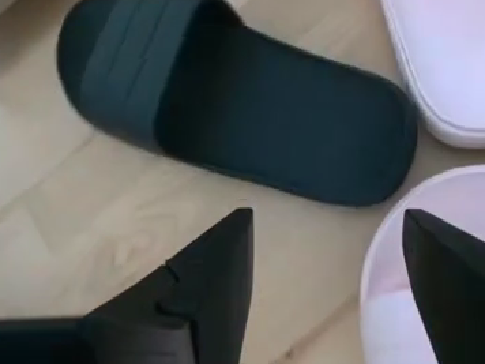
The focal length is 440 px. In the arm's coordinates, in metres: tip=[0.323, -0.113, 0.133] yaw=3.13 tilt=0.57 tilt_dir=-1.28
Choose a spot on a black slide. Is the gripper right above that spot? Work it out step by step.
Black slide: at (236, 111)
Where the gripper would land: (361, 237)
Gap right in the image ≈ -0.072 m
Gap up in the image ≈ 0.074 m
Image right, in the arm's axes = (cos(yaw), sin(yaw)) = (cos(3.13), sin(3.13)) = (-1.000, 0.012)
Image up, in the arm's axes = (-sin(yaw), cos(yaw)) = (-0.012, -1.000)
Move = gap right × image right + gap up × image up = -0.072 × (-1.000, 0.012) + 0.074 × (-0.012, -1.000) = (0.071, -0.075) m
Target = tip + move = (0.323, -0.113) + (0.071, -0.075) = (0.394, -0.188) m
Length of the move = √(0.071² + (-0.075)²) = 0.103 m
Lined up (within 0.02 m)? 0.103 ≥ 0.02, so no
